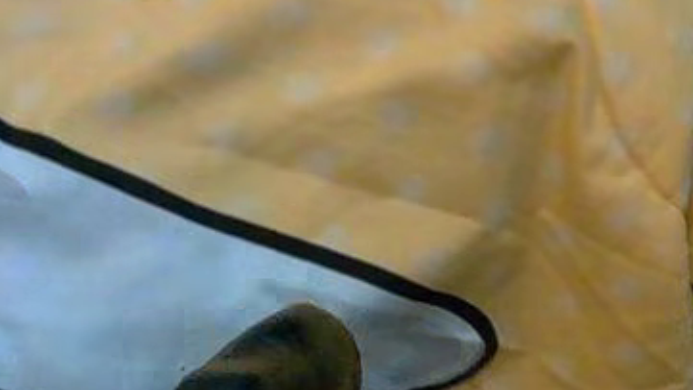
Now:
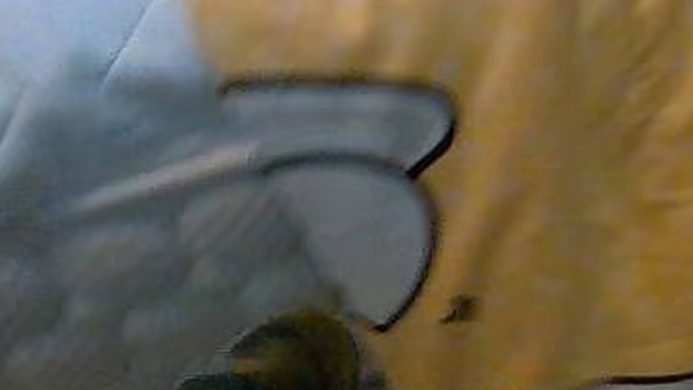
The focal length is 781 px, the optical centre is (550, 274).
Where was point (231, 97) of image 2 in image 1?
out of view
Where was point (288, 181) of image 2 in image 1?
out of view
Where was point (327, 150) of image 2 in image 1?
out of view
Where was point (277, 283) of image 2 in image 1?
out of view
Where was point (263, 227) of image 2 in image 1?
out of view
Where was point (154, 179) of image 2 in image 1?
out of view
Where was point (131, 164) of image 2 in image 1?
out of view
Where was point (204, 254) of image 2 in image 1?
out of view
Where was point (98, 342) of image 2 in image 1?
out of view
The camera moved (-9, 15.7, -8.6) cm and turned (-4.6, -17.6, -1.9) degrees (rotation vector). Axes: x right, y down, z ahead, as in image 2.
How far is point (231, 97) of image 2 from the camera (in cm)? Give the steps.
Match in image 1: out of view, so can't triangulate
Depth ≈ 36.5 cm
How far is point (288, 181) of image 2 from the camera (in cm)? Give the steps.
Match in image 1: out of view, so can't triangulate
Depth ≈ 39.9 cm
